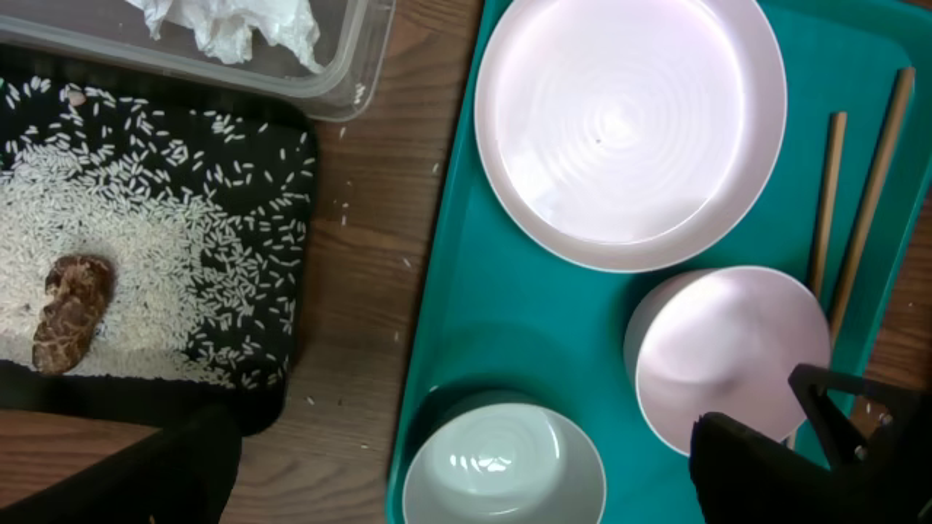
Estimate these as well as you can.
Q1. Advance the TCP 10 cm along its approach direction: would it remain short of the small white bowl located at (725,326)? True or false?
A1. true

Q2. Operator check: the small white bowl located at (725,326) left or right of TCP?
A2. right

